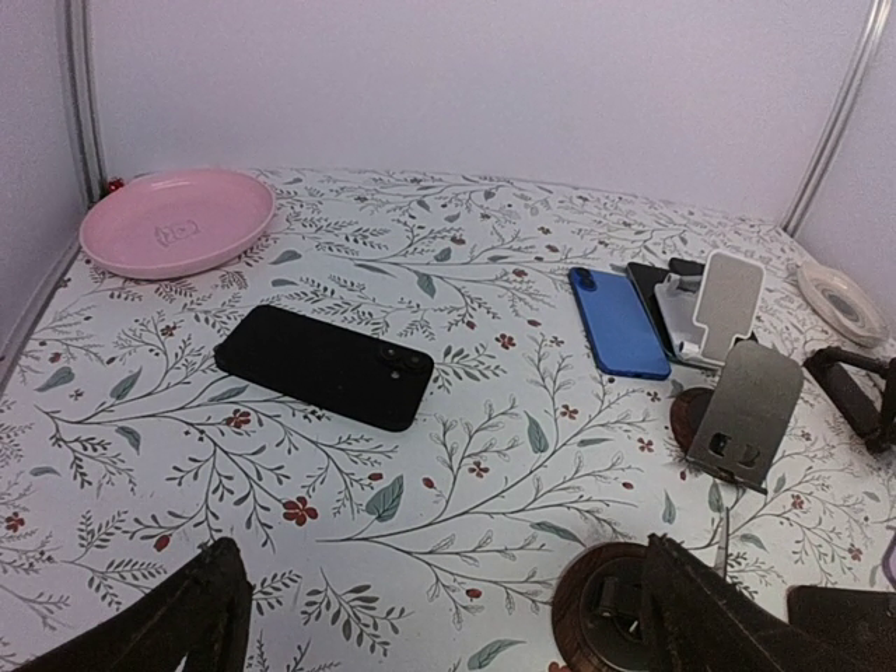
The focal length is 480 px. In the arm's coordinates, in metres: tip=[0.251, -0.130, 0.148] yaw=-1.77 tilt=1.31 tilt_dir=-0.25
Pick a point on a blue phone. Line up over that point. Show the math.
Blue phone: at (626, 349)
Going straight down, the gripper lands at: (389, 667)
Gap right in the picture ≈ 0.181 m
Gap up in the picture ≈ 0.246 m
Picture right, in the arm's axes = (cos(yaw), sin(yaw)) = (cos(-1.77), sin(-1.77)) = (-0.198, -0.980)
Picture up, in the arm's axes = (-sin(yaw), cos(yaw)) = (0.980, -0.198)
Move = gap right × picture right + gap up × picture up = 0.181 × (-0.198, -0.980) + 0.246 × (0.980, -0.198) = (0.205, -0.226) m
New position = tip + move = (0.251, -0.130) + (0.205, -0.226) = (0.456, -0.356) m
Distance to move = √(0.205² + (-0.226)²) = 0.305 m
Lined up already (within 0.02 m)? 0.305 ≥ 0.02, so no
